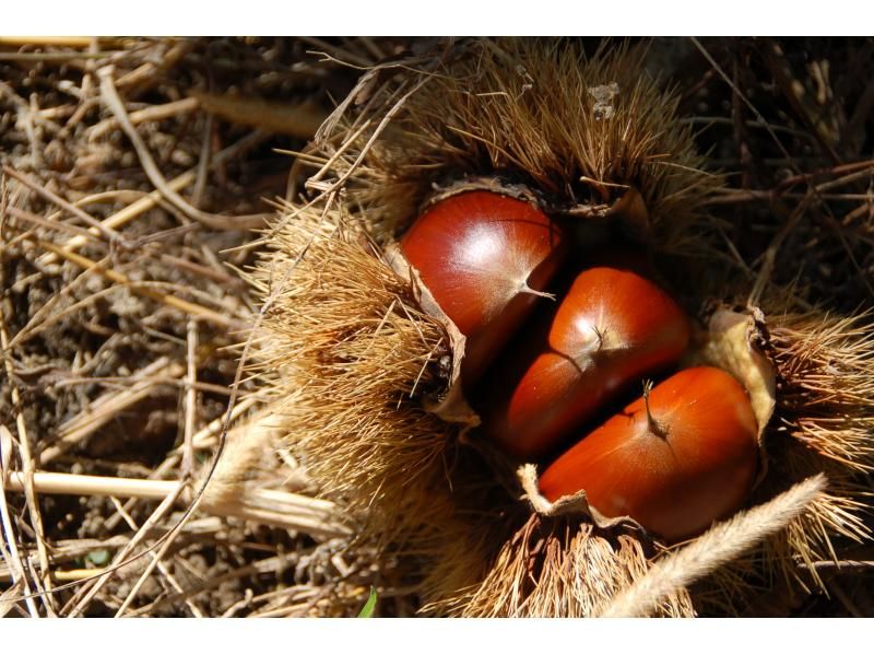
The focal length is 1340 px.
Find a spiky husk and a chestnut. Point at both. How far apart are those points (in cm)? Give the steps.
Spiky husk: at (518, 135), depth ≈ 19.2 cm
Chestnut: at (666, 456), depth ≈ 18.6 cm
Offset in the image plane ≈ 5.0 cm
Depth offset = 19.2 - 18.6 = 0.6 cm
Distance = √(offset in the image plane² + depth offset²) = √(5.0² + 0.6²) = 5.0 cm
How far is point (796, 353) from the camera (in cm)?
19.4
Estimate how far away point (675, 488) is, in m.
0.187
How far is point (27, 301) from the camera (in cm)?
24.2
